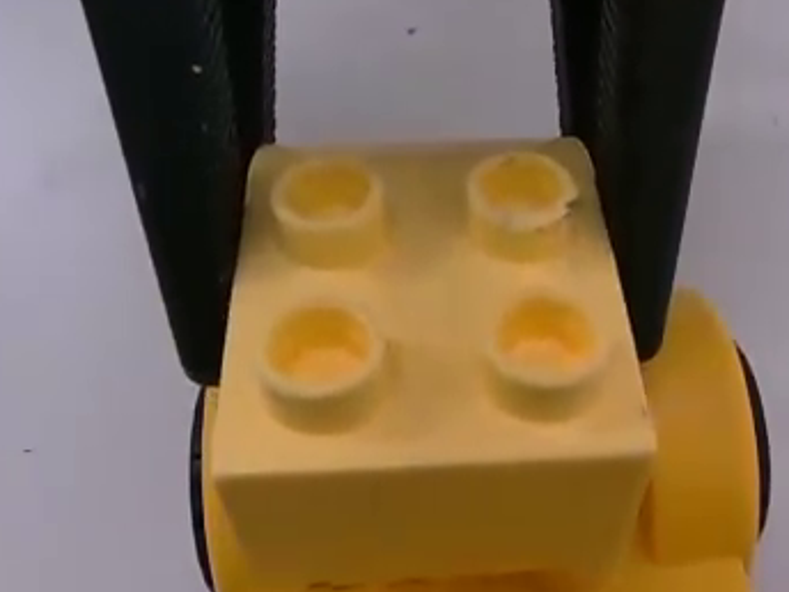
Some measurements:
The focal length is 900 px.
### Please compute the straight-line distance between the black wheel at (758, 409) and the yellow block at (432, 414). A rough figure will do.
0.04 m

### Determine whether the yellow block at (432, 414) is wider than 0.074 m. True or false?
false

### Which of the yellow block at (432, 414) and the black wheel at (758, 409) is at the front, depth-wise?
the yellow block

